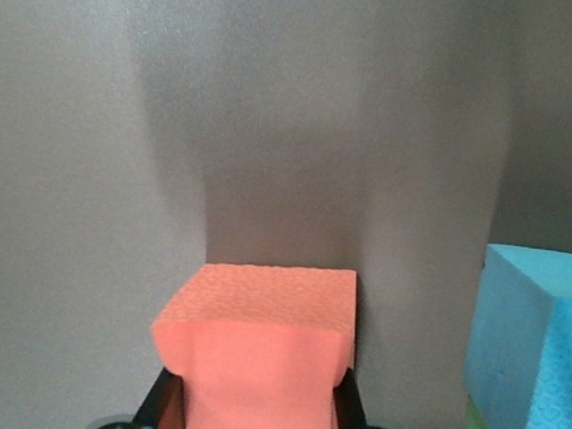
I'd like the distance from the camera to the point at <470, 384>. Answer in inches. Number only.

7.8

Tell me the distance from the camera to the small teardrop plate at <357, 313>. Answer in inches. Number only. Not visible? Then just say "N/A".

N/A

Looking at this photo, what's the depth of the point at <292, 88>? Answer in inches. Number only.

7.3

